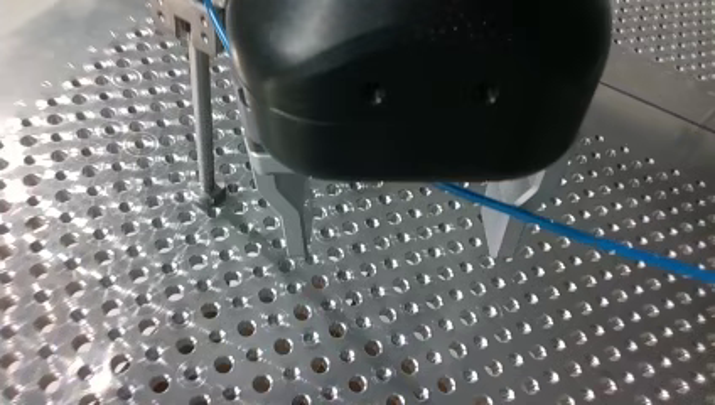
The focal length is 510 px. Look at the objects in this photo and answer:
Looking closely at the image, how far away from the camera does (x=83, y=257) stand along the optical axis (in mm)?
255

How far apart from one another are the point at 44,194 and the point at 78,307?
7.0cm

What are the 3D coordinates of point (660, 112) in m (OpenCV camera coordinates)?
(0.240, -0.086, 0.415)

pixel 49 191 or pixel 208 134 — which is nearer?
pixel 208 134

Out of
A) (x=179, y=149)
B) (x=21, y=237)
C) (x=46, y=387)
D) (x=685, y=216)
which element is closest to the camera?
(x=46, y=387)

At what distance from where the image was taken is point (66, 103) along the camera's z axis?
30.5cm

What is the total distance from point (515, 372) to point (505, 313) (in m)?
0.033

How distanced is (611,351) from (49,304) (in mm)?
288

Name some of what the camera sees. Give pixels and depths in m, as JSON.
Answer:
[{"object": "clip", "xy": [188, 21], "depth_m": 0.195}]

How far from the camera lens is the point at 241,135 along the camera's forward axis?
1.040 feet

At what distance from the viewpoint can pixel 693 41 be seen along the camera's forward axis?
492 millimetres

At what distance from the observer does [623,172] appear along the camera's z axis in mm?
366

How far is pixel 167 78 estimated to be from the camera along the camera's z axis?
33.1 centimetres

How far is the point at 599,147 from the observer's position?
376 millimetres

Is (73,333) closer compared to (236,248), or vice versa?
(73,333)

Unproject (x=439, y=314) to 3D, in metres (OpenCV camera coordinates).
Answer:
(0.041, 0.052, 0.275)

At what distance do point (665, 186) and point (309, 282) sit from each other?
0.878ft

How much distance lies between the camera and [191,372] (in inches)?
9.31
